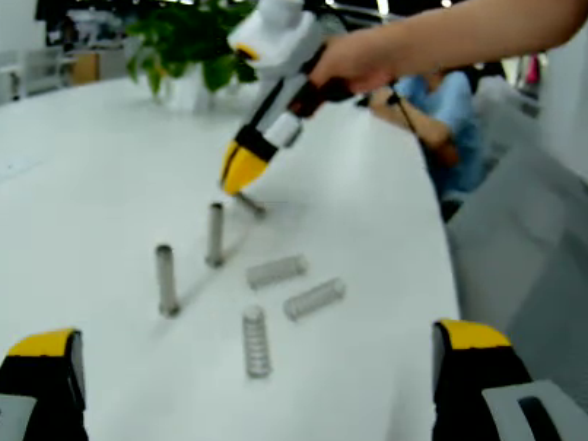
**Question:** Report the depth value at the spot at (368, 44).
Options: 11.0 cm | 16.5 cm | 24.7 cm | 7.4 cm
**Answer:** 24.7 cm

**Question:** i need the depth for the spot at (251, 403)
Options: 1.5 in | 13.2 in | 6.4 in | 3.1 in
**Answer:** 6.4 in

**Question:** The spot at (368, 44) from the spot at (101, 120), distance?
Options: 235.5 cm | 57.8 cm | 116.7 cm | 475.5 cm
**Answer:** 57.8 cm

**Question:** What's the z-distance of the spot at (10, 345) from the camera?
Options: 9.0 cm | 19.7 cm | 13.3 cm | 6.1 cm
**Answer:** 13.3 cm

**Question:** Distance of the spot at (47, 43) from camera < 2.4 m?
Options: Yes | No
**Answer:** No

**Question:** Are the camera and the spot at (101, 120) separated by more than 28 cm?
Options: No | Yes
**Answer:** Yes

